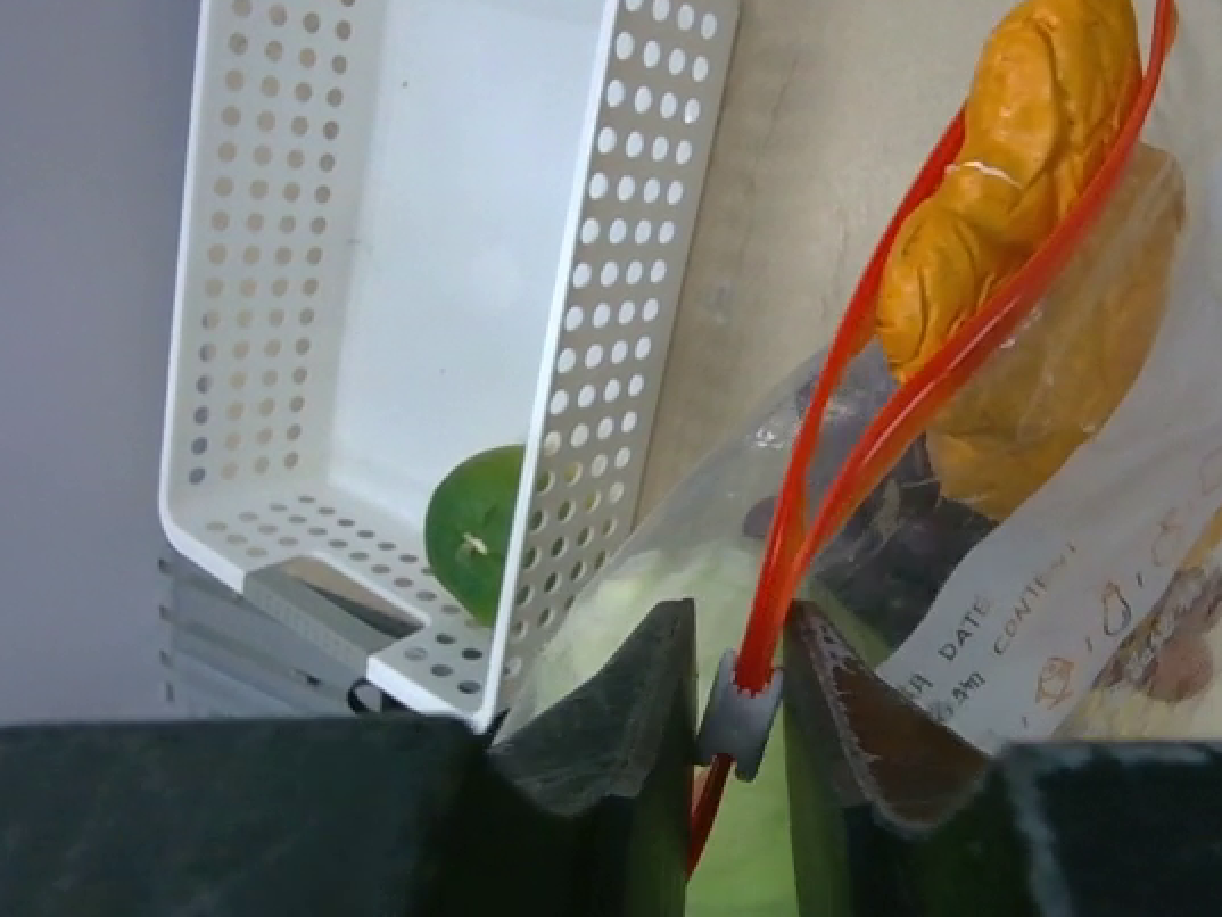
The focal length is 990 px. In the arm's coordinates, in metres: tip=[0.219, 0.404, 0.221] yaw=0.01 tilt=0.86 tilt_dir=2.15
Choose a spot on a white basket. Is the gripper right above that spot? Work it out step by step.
White basket: pixel (638, 167)
Going straight down, the gripper lands at: (1082, 469)
Gap right in the image ≈ -0.135 m
Gap up in the image ≈ 0.102 m
Image right, in the arm's axes = (cos(yaw), sin(yaw)) = (cos(0.01), sin(0.01)) = (1.000, 0.010)
Image up, in the arm's axes = (-sin(yaw), cos(yaw)) = (-0.010, 1.000)
Move = gap right × image right + gap up × image up = -0.135 × (1.000, 0.010) + 0.102 × (-0.010, 1.000) = (-0.136, 0.101) m
Target = tip + move = (0.219, 0.404) + (-0.136, 0.101) = (0.083, 0.505) m
Distance to move = √((-0.136)² + 0.101²) = 0.169 m
Lined up (within 0.02 m)? 0.169 ≥ 0.02, so no
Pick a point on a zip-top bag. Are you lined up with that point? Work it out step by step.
Zip-top bag: pixel (1161, 440)
Going straight down, the gripper lands at: (1082, 469)
Gap right in the image ≈ 0.047 m
Gap up in the image ≈ 0.024 m
Image right, in the arm's axes = (cos(yaw), sin(yaw)) = (cos(0.01), sin(0.01)) = (1.000, 0.010)
Image up, in the arm's axes = (-sin(yaw), cos(yaw)) = (-0.010, 1.000)
Move = gap right × image right + gap up × image up = 0.047 × (1.000, 0.010) + 0.024 × (-0.010, 1.000) = (0.047, 0.024) m
Target = tip + move = (0.219, 0.404) + (0.047, 0.024) = (0.266, 0.428) m
Distance to move = √(0.047² + 0.024²) = 0.053 m
Lined up (within 0.02 m)? 0.053 ≥ 0.02, so no
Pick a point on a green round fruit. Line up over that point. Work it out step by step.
Green round fruit: pixel (479, 526)
Going straight down, the gripper lands at: (1082, 469)
Gap right in the image ≈ -0.212 m
Gap up in the image ≈ -0.028 m
Image right, in the arm's axes = (cos(yaw), sin(yaw)) = (cos(0.01), sin(0.01)) = (1.000, 0.010)
Image up, in the arm's axes = (-sin(yaw), cos(yaw)) = (-0.010, 1.000)
Move = gap right × image right + gap up × image up = -0.212 × (1.000, 0.010) + (-0.028) × (-0.010, 1.000) = (-0.212, -0.030) m
Target = tip + move = (0.219, 0.404) + (-0.212, -0.030) = (0.007, 0.374) m
Distance to move = √((-0.212)² + (-0.030)²) = 0.214 m
Lined up to begin with (within 0.02 m)? 0.214 ≥ 0.02, so no
